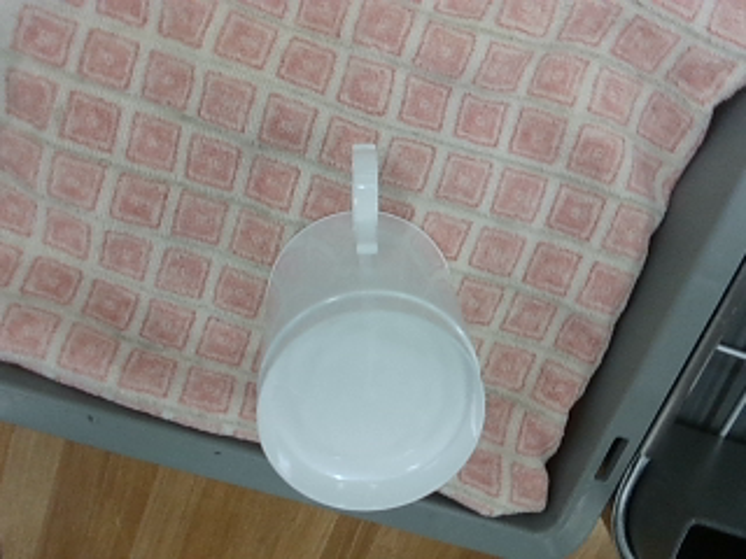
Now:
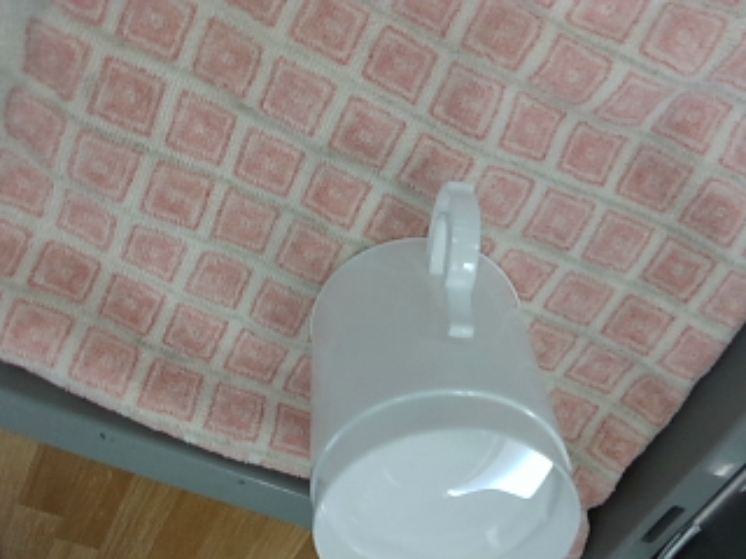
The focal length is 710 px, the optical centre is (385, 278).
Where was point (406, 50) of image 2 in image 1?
[310, 52]
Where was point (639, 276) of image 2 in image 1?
[544, 223]
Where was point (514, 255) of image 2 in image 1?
[432, 217]
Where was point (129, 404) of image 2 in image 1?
[111, 385]
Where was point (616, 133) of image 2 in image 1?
[498, 100]
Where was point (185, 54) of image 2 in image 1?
[134, 83]
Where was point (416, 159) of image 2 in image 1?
[331, 139]
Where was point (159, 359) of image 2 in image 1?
[137, 349]
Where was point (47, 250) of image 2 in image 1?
[36, 264]
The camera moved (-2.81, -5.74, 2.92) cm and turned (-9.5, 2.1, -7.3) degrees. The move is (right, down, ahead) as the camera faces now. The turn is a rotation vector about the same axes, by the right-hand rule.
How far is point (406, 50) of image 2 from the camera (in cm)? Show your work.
Same point in image 1: (310, 52)
Lens distortion: small
With the camera's turn undone = (310, 52) rotated by (9.5, -2.1, 7.3) degrees = (317, -97)
Shift in y = -97 - 50 = -147 px
Pixels from centre = -97 - 278 = -375 px
Depth = (focal length · move down - pixels from centre · move ahead) / shift = (710 · (-5.74) - (-375) · 2.92) / (-147) = (-4075.4 - (-1095)) / (-147) = -2980.4 / (-147) = 20.3 cm
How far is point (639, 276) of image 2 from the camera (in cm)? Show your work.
Same point in image 1: (544, 223)
Lens distortion: small
With the camera's turn undone = (544, 223) rotated by (9.5, -2.1, 7.3) degrees = (534, 123)
Shift in y = 123 - 276 = -153 px
Pixels from centre = 123 - 278 = -155 px
Depth = (focal length · move down - pixels from centre · move ahead) / shift = (710 · (-5.74) - (-155) · 2.92) / (-153) = (-4075.4 - (-452.6)) / (-153) = -3622.8 / (-153) = 23.7 cm
